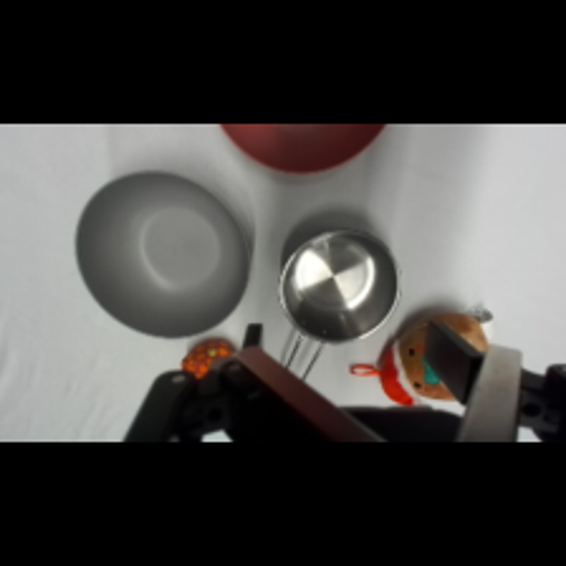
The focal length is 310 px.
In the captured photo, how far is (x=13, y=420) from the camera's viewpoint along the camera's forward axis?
44.5cm

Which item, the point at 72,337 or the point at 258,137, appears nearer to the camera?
the point at 258,137

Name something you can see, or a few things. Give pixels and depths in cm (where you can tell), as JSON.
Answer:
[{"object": "pink bowl", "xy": [301, 142], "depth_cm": 32.4}, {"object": "steel cup", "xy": [337, 286], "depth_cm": 38.0}, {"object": "red ball", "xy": [208, 357]}, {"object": "grey bowl", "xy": [162, 253], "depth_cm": 36.5}]

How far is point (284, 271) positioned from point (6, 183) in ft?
1.073

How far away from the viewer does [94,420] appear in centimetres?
44.7

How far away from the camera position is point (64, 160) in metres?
0.336

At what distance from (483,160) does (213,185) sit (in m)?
0.304

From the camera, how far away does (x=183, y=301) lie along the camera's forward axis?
37.2 centimetres

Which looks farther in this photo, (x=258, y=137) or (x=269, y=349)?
(x=269, y=349)

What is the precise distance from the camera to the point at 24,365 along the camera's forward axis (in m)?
0.416

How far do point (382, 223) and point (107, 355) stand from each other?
1.299ft

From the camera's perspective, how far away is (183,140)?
331 millimetres

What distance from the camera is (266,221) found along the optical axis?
0.358 metres

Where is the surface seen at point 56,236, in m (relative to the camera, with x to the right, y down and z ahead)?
(-0.268, -0.060, 0.361)

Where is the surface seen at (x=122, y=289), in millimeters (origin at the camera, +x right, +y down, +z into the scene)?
(-184, 3, 347)

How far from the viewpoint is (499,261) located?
1.232 ft

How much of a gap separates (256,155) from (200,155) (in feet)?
0.267
